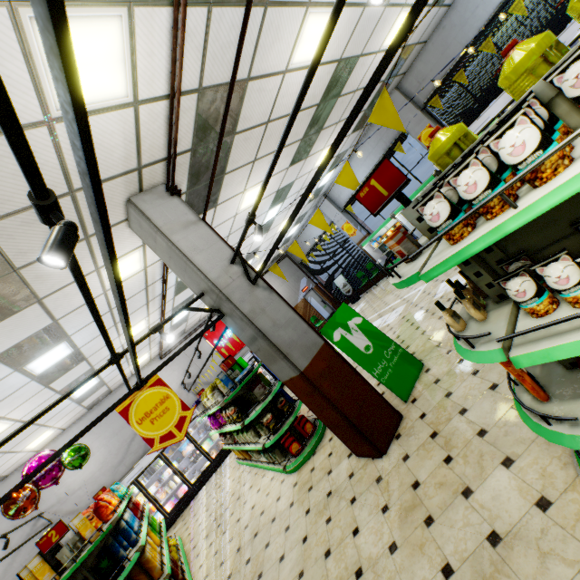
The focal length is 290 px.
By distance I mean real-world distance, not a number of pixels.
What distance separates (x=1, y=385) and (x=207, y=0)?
22.2 feet

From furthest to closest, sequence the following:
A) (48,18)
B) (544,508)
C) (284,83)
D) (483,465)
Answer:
(284,83) → (483,465) → (544,508) → (48,18)

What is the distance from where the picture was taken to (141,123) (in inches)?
133

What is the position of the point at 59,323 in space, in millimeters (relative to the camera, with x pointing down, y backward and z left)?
(604, -5156, 4101)

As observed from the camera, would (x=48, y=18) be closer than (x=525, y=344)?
Yes

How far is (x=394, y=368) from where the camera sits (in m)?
4.73

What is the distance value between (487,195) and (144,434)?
3821 mm

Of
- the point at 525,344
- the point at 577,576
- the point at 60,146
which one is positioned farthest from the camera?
the point at 60,146

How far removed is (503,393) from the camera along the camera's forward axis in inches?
123

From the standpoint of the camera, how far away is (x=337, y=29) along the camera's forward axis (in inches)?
192

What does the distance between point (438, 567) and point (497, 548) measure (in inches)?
20.0

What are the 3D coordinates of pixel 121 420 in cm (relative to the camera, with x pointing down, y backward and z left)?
(504, -1124, 652)

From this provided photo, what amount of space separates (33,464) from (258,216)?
7.87 m

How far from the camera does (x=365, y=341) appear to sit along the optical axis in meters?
4.89

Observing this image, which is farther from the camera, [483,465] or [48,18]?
[483,465]

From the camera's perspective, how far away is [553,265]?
1.29m

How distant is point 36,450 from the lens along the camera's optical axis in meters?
9.75

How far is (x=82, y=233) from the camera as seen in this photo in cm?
395

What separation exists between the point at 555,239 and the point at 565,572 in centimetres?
197

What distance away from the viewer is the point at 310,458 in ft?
18.2

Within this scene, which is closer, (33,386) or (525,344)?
(525,344)

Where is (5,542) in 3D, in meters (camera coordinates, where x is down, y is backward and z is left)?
(6.03, -6.93, 6.79)

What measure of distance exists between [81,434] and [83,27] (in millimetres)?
3758
